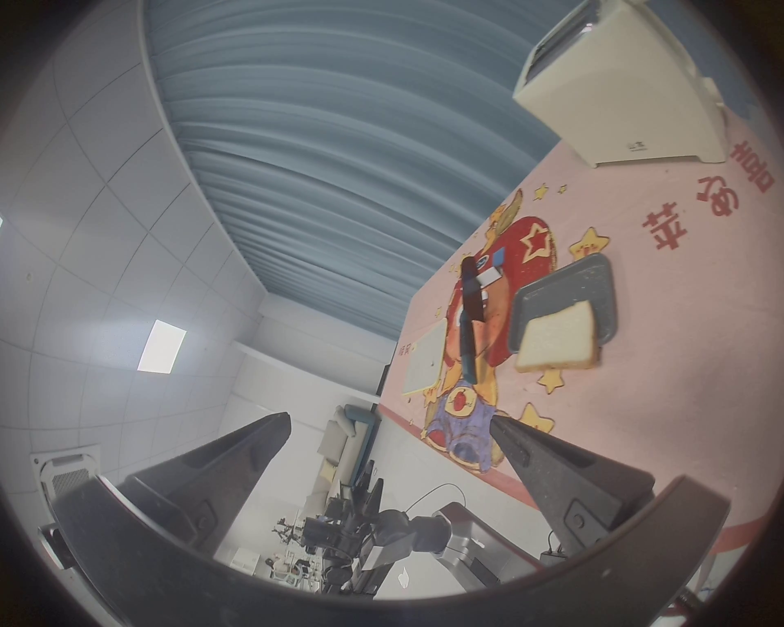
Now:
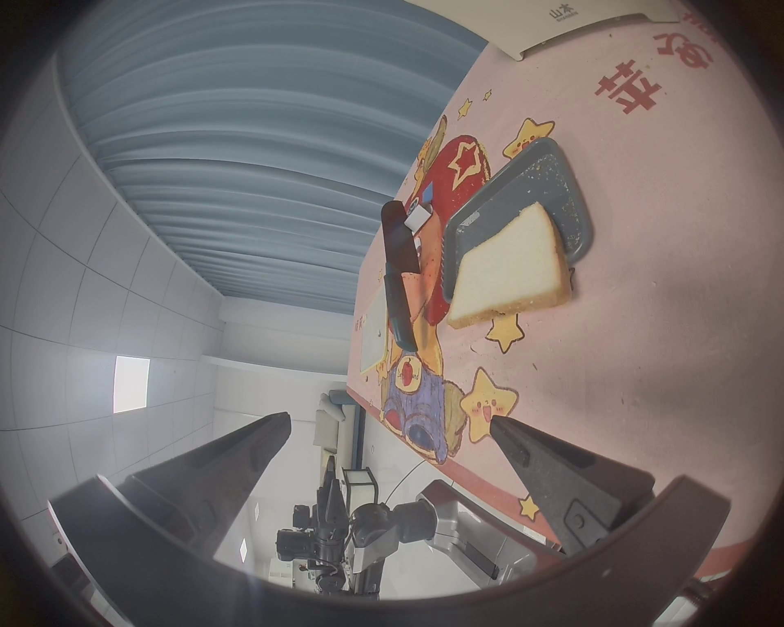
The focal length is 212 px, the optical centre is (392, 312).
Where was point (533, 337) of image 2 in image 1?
[569, 386]
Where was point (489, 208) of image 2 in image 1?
[552, 289]
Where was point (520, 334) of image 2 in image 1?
[561, 383]
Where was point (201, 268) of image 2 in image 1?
[254, 262]
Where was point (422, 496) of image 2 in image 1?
[439, 513]
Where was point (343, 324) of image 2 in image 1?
[375, 344]
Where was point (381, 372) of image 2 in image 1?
[428, 397]
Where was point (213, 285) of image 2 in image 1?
[260, 279]
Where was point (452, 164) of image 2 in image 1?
[525, 240]
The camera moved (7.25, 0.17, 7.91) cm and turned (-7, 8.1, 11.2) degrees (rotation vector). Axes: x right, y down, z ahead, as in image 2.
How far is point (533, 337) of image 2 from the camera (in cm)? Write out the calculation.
Same point in image 1: (569, 386)
Lens distortion: too large to triangulate
Depth ≈ 12.8 cm
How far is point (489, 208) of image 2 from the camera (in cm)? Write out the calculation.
Same point in image 1: (552, 289)
Lens distortion: too large to triangulate
Depth ≈ 18.1 cm
